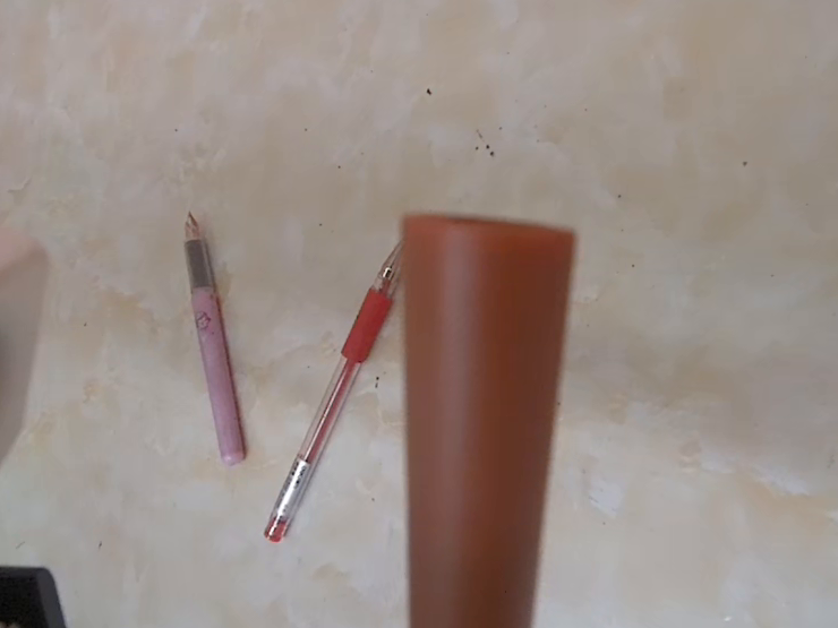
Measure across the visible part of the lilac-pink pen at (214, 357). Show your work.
True span ≈ 12.5 cm
Edges: (189, 215), (234, 463)
Apparent span = √((234 − 189)² + (463 − 215)²) = 252 px
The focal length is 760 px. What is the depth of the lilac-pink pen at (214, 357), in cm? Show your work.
Distance from the camera = focal length × true span ÷ apparent span = 760 × 12.5 ÷ 252 = 37.7 cm
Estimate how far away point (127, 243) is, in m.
0.429
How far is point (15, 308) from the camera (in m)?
0.070
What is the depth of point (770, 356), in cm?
23.9
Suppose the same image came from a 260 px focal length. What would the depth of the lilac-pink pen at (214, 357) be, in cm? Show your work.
Distance from the camera = focal length × true span ÷ apparent span = 260 × 12.5 ÷ 252 = 12.9 cm
